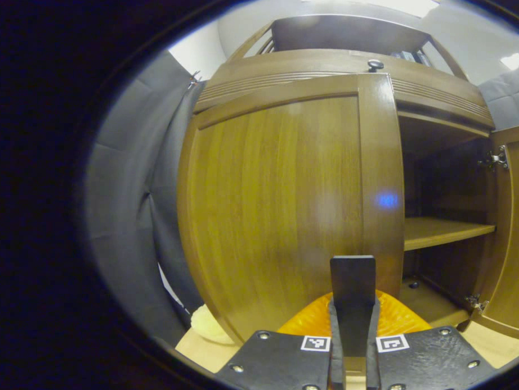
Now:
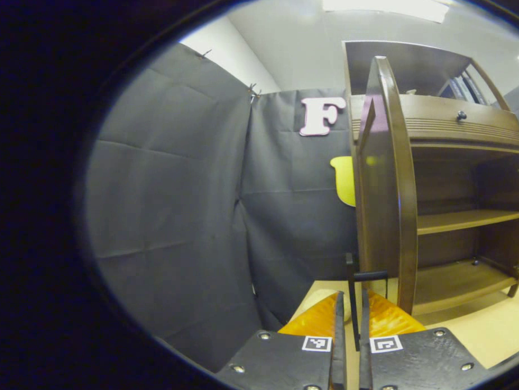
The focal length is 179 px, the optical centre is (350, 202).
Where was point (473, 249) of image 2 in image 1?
[414, 266]
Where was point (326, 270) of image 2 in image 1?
hidden
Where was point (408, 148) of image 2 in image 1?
moved
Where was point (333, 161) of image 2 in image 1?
hidden
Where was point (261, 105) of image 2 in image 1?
[193, 92]
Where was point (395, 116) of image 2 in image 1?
moved
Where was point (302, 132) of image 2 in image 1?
hidden
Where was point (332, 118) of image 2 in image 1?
hidden
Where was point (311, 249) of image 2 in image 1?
hidden
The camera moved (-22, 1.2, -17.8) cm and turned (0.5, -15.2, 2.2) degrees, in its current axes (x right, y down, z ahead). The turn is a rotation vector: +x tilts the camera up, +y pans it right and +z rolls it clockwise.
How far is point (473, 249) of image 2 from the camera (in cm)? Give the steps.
In image 1: (414, 266)
Lens distortion: too large to triangulate
Depth ≈ 75.1 cm
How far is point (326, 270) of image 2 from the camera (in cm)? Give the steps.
In image 1: hidden, so can't triangulate
Depth ≈ 99.6 cm
